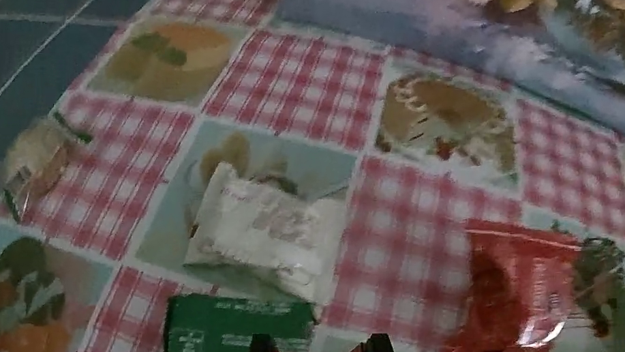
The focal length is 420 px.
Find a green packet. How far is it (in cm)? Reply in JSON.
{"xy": [209, 332], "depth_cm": 19.7}
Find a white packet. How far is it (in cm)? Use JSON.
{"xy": [251, 224], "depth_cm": 23.4}
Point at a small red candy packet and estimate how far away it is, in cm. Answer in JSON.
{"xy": [520, 301], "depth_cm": 19.6}
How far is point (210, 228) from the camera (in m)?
0.23
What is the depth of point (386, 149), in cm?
29.1
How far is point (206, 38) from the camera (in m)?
0.34
